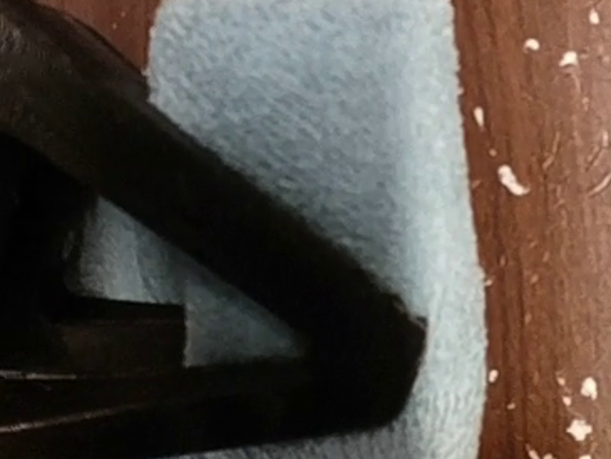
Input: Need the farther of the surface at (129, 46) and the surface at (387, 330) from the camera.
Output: The surface at (129, 46).
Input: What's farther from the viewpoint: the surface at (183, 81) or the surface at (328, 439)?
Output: The surface at (183, 81).
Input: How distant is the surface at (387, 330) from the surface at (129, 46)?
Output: Roughly 96 millimetres.
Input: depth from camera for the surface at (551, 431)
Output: Roughly 91 millimetres.
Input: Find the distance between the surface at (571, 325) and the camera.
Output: Roughly 90 millimetres.
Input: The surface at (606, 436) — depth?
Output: Roughly 87 millimetres.
